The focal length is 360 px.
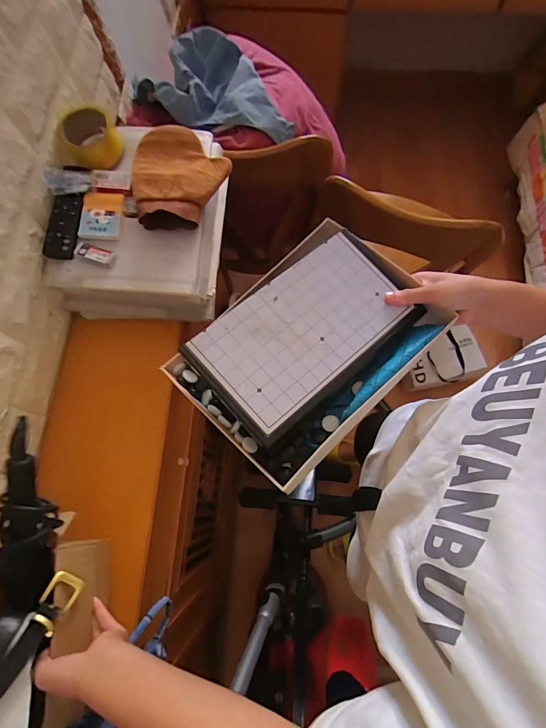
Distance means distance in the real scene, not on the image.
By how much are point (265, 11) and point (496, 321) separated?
1.530 meters

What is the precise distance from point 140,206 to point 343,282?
37.1cm

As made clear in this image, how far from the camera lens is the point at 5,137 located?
1.834 ft

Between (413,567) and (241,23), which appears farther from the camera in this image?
(241,23)

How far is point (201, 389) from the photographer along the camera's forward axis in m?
0.456

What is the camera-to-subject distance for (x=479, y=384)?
1.041ft

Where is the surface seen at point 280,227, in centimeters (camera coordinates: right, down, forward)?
(2.8, -38.1, 106.7)

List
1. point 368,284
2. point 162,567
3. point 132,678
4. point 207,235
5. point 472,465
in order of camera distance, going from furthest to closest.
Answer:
1. point 162,567
2. point 207,235
3. point 368,284
4. point 132,678
5. point 472,465

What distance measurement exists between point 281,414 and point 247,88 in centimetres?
81.9

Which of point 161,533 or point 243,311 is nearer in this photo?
point 243,311

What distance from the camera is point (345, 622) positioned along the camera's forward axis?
33.38 inches

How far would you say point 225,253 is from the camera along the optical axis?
1224 millimetres

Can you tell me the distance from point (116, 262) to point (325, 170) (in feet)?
1.741

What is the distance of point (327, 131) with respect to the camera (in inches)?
38.55

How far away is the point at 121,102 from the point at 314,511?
1225 mm

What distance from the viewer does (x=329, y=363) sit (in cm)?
41.0

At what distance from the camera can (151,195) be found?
0.618 m

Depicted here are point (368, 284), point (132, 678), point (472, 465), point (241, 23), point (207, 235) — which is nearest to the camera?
point (472, 465)

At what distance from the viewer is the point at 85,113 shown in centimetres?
68.2

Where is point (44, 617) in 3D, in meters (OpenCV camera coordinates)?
(-0.251, 0.286, 0.384)

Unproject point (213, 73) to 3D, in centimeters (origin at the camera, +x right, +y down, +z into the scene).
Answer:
(-13.3, -68.2, 92.9)

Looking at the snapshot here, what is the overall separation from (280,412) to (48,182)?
55.8 cm

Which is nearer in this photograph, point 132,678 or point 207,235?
point 132,678
